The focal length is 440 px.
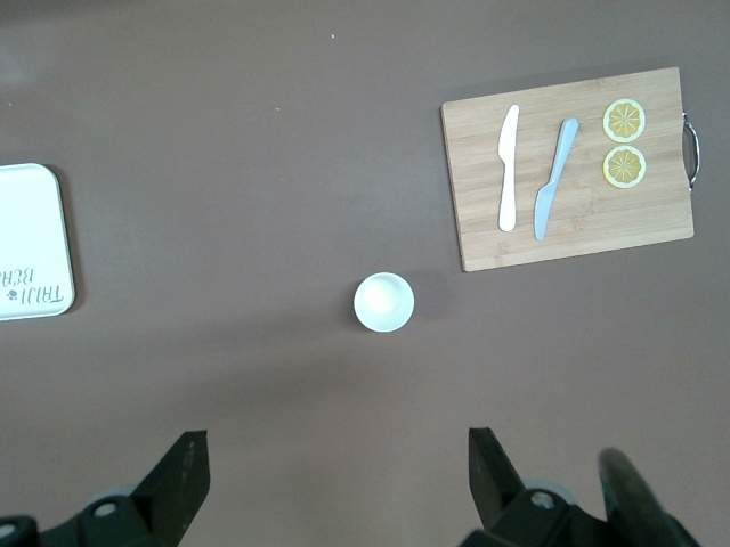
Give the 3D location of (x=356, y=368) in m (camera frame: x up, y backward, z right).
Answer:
(-0.137, -0.651, -0.017)

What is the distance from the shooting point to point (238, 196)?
0.633m

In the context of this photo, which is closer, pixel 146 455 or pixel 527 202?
pixel 527 202

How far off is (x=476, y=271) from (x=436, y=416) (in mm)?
223

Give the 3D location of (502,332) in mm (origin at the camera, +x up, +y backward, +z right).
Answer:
(-83, -644, 197)

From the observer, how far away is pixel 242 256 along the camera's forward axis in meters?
0.639

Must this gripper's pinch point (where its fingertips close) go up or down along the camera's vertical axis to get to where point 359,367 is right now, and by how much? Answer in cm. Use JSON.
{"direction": "down", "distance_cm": 7.6}

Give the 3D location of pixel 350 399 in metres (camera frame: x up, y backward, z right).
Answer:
(-0.184, -0.654, -0.025)

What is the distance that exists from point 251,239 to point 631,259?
550mm

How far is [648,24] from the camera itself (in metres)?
0.609

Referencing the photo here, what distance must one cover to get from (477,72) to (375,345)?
0.415 meters

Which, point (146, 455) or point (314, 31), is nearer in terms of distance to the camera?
point (314, 31)

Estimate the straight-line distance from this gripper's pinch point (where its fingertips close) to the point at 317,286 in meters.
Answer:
0.484

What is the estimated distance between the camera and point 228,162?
0.629m

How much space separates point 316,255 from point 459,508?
439 mm

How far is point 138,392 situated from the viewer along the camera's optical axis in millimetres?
656

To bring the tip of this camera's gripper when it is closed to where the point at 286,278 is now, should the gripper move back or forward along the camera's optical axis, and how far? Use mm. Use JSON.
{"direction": "forward", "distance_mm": 477}

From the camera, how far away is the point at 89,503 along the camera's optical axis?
0.670m

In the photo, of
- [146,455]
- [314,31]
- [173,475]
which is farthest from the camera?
[146,455]

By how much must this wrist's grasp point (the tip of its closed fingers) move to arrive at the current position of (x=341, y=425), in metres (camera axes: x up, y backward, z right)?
(-0.165, -0.493, -0.028)

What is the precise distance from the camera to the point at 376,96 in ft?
2.034

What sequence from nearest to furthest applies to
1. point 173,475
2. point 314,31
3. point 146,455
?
point 173,475
point 314,31
point 146,455

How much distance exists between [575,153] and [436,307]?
28.9 centimetres

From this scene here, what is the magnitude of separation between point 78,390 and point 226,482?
0.262 m

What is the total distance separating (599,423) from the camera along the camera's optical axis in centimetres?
65.3

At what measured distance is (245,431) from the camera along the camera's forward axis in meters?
0.659

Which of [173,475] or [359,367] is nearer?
[173,475]
